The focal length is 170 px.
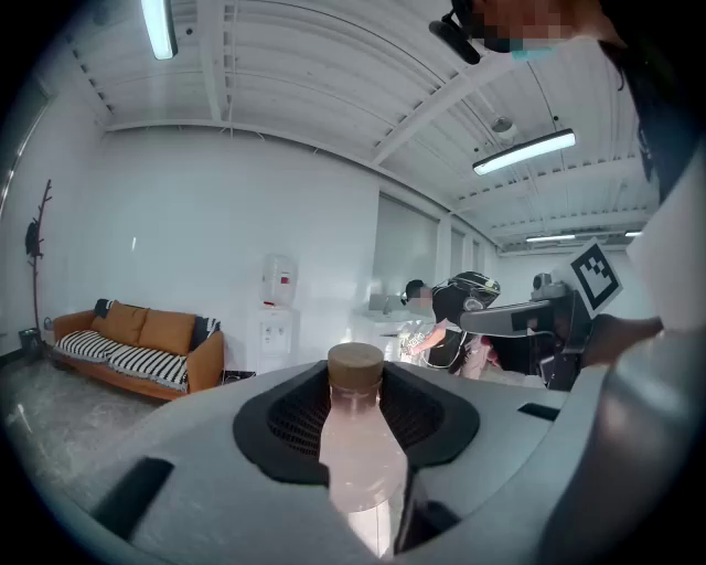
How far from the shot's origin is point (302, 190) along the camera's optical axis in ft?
5.615

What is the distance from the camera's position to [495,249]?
4190mm

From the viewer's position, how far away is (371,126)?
1.471 m

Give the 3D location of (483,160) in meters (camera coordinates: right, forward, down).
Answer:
(1.400, 1.280, -1.283)

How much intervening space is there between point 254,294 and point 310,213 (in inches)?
41.39

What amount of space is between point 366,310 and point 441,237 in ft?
6.974

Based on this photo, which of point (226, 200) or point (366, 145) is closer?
point (226, 200)

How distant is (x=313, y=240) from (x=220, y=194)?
1119mm

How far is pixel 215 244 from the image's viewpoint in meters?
1.334

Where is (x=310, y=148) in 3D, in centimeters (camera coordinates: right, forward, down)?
(-53.3, 172.3, -163.9)

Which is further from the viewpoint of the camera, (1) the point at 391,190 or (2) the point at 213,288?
(1) the point at 391,190

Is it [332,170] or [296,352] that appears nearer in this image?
[296,352]

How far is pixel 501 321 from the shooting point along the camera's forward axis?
5.20 inches

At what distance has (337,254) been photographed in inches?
75.05

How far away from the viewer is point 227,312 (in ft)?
4.574

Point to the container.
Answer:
[359, 441]

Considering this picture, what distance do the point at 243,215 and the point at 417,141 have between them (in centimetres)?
213.5

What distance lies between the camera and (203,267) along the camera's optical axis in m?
1.284
